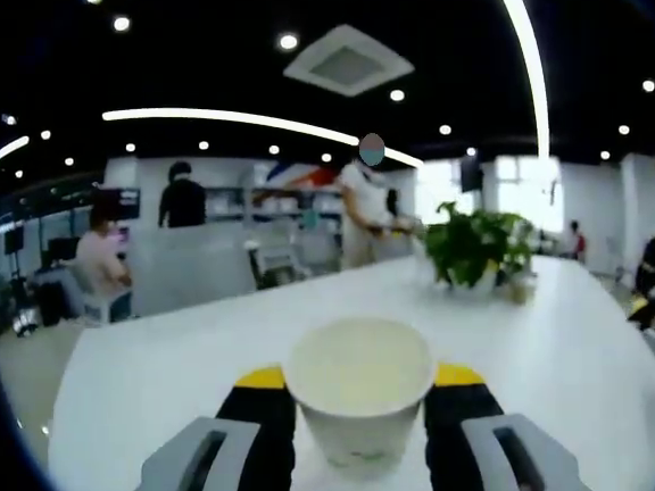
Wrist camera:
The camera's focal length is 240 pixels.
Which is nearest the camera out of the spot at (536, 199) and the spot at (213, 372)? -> the spot at (213, 372)
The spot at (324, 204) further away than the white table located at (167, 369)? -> yep
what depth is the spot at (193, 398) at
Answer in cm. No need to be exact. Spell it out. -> twenty-seven centimetres
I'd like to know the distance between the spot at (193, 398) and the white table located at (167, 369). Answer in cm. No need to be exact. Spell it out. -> eleven centimetres
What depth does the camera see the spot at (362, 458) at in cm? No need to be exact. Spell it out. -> eight centimetres
